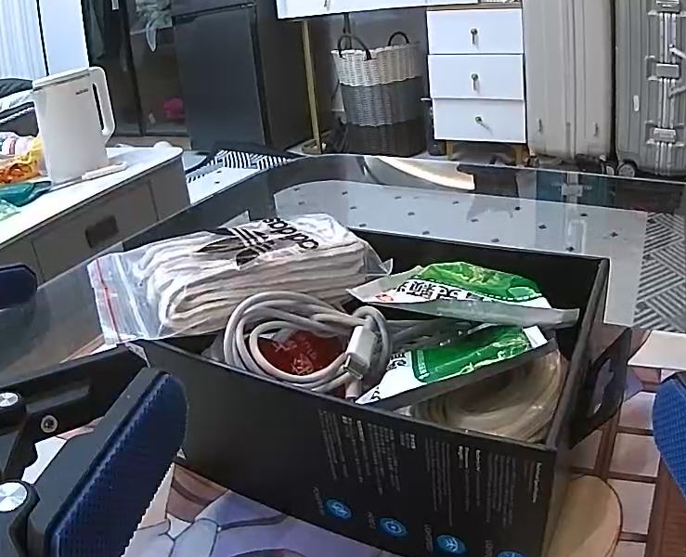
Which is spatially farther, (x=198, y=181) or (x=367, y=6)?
(x=198, y=181)

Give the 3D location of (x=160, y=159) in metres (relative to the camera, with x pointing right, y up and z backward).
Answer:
(-0.396, 0.245, -1.160)

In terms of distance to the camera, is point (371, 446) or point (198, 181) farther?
point (198, 181)

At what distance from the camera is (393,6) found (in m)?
1.85

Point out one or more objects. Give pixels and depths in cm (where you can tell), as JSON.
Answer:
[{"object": "coiled white cable", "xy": [302, 332]}, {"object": "black box", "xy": [422, 495], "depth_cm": 17.1}, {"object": "white kettle", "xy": [74, 123], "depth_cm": 107.3}, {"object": "pale coil", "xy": [492, 397], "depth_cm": 19.5}]

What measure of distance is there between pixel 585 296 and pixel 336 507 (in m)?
0.13

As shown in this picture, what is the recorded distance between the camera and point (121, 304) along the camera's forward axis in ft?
0.70

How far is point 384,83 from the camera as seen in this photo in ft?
6.65

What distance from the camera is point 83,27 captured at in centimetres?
274.2

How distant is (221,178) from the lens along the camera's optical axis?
2216mm

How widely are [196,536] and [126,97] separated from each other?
121.69 inches

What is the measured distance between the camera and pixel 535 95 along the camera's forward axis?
1.75 m

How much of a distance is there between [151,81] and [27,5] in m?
1.18

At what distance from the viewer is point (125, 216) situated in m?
1.07

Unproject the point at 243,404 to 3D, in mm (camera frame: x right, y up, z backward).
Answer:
(-36, -45, -197)

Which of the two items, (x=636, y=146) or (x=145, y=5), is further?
(x=145, y=5)

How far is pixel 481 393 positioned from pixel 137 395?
0.427 ft

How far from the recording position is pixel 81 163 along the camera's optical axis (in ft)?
3.64
